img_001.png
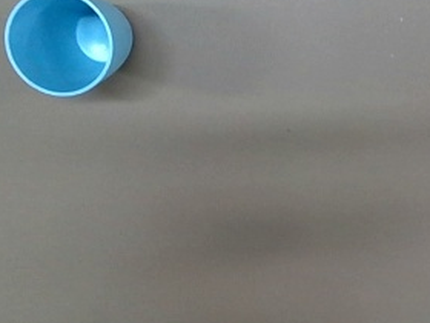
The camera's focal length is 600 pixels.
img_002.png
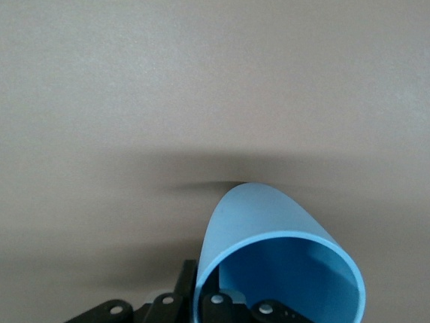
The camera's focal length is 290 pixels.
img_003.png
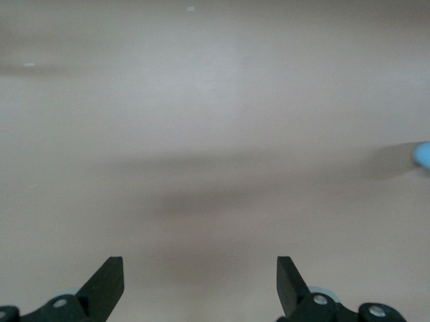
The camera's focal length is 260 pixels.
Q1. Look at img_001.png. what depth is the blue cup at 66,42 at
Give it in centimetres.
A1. 54.5

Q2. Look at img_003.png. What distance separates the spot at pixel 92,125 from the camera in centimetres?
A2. 53.7

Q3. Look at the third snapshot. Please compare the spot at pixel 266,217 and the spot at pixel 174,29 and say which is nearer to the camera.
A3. spot at pixel 174,29

